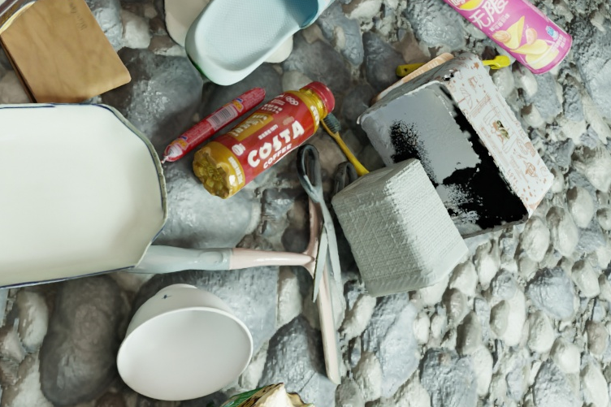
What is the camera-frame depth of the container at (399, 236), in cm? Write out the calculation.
Edges: (377, 169), (426, 287)
Real span parallel to the image plane ≈ 13.4 cm
Span in the image = √((426 − 377)² + (287 − 169)²) = 128 px
Focal length ≈ 750 px
Distance = focal length × real span ÷ span in the image = 750 × 13.4 ÷ 128 = 78.5 cm
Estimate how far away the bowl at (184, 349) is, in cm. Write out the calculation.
Edges: (117, 352), (253, 352)
Real span parallel to the image plane ≈ 12.1 cm
Span in the image = 253 − 117 = 136 px
Distance = focal length × real span ÷ span in the image = 750 × 12.1 ÷ 136 = 66.7 cm
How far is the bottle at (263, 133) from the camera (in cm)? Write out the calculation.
Edges: (202, 183), (329, 89)
Real span parallel to the image plane ≈ 16.6 cm
Span in the image = √((329 − 202)² + (183 − 89)²) = 158 px
Distance = focal length × real span ÷ span in the image = 750 × 16.6 ÷ 158 = 78.8 cm
